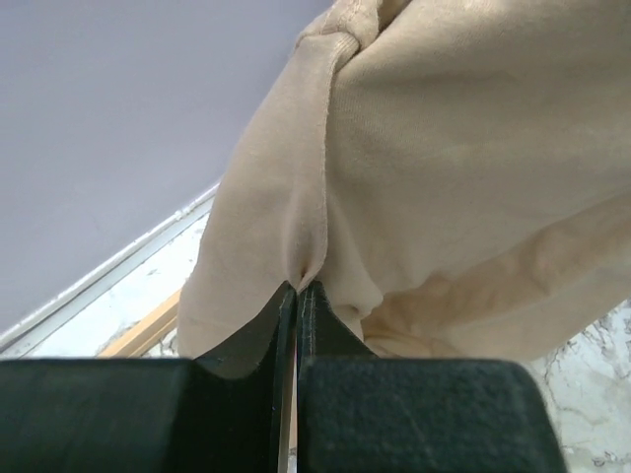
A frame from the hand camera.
Operator: Do you think the surface at <316, 284> or the surface at <36, 45> is closer to the camera?
[A] the surface at <316, 284> [B] the surface at <36, 45>
Robot: [A]
Operator: Is it the case that the surface at <259, 60> lies farther from the camera than the surface at <347, 16>?
[A] Yes [B] No
Robot: [A]
Operator: Distance between the surface at <62, 26> and the surface at <316, 284> please
[A] 25.8 centimetres [B] 37.6 centimetres
Robot: [B]
Operator: Can you see whether the surface at <62, 26> or the surface at <176, 285> is farther from the camera?
[A] the surface at <62, 26> [B] the surface at <176, 285>
Robot: [B]
Operator: If I'm looking through this camera, how far away is the surface at <125, 195>?
[A] 30.2 centimetres [B] 50.4 centimetres [C] 18.1 centimetres [D] 10.8 centimetres
Robot: [B]
Operator: Distance from the surface at <347, 16> to the surface at <176, 285>?
[A] 171.7 centimetres [B] 45.7 centimetres [C] 332.9 centimetres [D] 88.6 centimetres
Robot: [B]
Operator: Taking depth into account, what's the distance between the surface at <36, 45> and the surface at <259, 60>?
[A] 14.7 centimetres [B] 30.2 centimetres
Robot: [B]
